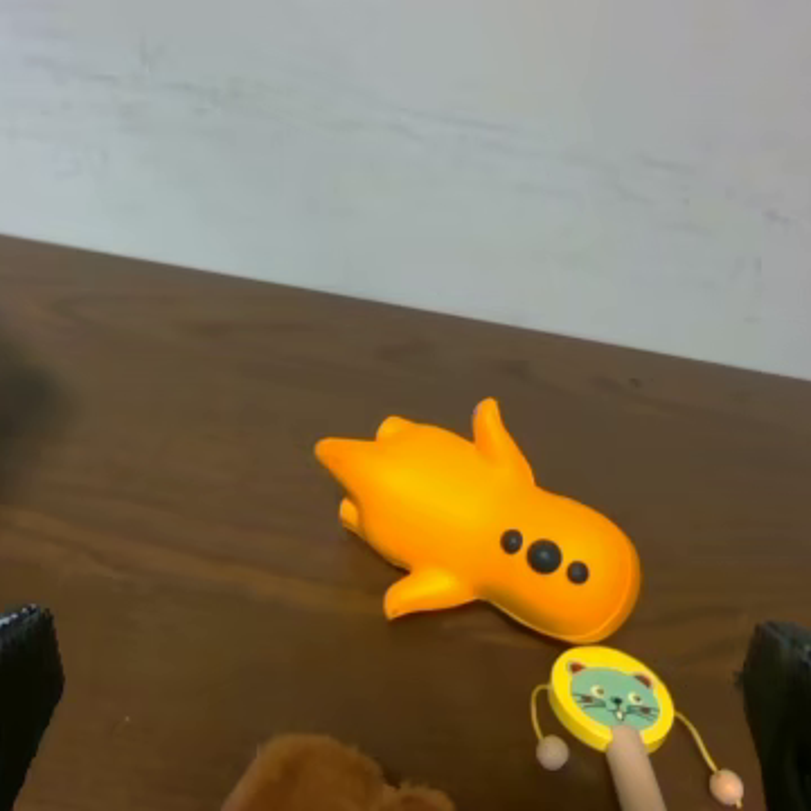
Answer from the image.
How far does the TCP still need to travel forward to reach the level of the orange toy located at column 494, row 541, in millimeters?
Approximately 180 mm.
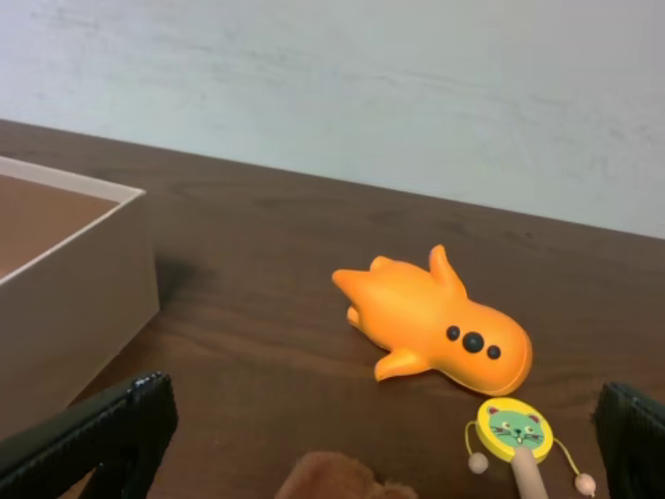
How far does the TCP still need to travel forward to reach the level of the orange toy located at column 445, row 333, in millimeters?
Approximately 180 mm.
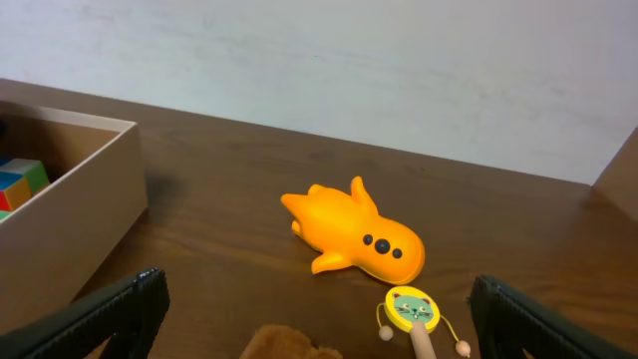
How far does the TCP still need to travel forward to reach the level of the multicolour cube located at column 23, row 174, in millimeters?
Approximately 201 mm.
